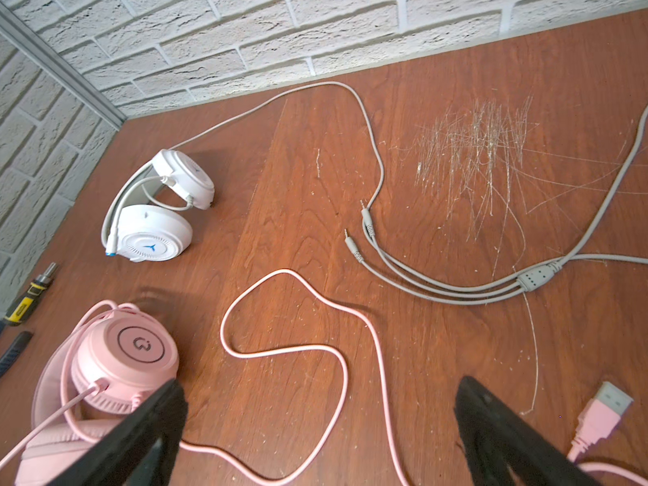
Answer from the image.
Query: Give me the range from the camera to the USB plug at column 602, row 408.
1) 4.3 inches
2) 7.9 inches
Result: 2) 7.9 inches
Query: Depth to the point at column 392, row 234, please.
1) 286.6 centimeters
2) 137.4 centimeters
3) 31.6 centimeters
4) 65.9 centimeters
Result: 3) 31.6 centimeters
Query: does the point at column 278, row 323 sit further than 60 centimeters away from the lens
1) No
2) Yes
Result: 1) No
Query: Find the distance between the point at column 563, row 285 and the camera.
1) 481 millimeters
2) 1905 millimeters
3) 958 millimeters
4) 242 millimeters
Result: 4) 242 millimeters
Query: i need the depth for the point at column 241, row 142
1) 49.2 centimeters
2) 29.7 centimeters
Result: 1) 49.2 centimeters
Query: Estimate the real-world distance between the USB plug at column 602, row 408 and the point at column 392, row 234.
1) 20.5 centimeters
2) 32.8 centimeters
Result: 1) 20.5 centimeters
